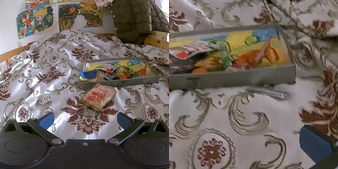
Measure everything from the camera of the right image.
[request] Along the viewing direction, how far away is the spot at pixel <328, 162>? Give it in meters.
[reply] roughly 0.072 meters
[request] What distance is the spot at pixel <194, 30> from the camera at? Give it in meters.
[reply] roughly 0.588 meters
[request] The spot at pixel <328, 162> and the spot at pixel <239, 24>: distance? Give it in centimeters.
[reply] roughly 64.0 centimeters
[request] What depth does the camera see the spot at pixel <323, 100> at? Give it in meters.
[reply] roughly 0.334 meters
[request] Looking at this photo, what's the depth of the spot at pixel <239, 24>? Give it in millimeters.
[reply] roughly 668 millimeters
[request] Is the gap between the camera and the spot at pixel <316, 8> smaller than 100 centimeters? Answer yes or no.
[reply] yes
